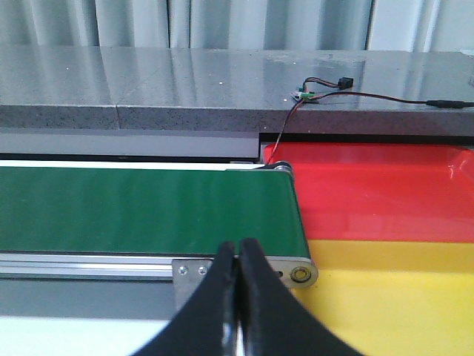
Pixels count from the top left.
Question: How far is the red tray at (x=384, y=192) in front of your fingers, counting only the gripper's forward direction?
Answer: around 371 mm

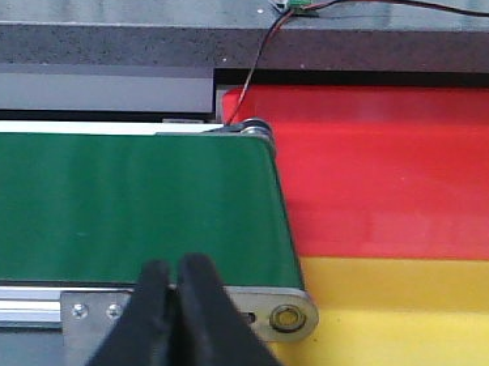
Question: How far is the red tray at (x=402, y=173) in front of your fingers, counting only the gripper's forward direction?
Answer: around 372 mm

